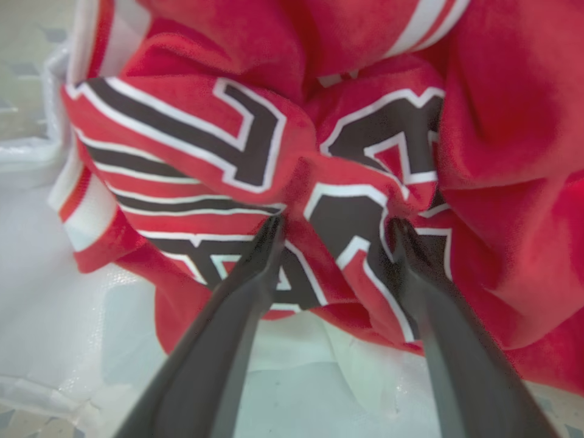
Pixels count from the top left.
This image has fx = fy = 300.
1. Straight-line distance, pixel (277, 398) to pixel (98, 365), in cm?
approximately 8.0 centimeters
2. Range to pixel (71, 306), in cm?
approximately 13.1 centimeters
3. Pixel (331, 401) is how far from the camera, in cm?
approximately 14.3 centimeters
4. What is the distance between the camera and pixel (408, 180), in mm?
approximately 87 millimeters
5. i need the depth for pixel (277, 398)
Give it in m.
approximately 0.140 meters
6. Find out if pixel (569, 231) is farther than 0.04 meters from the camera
yes
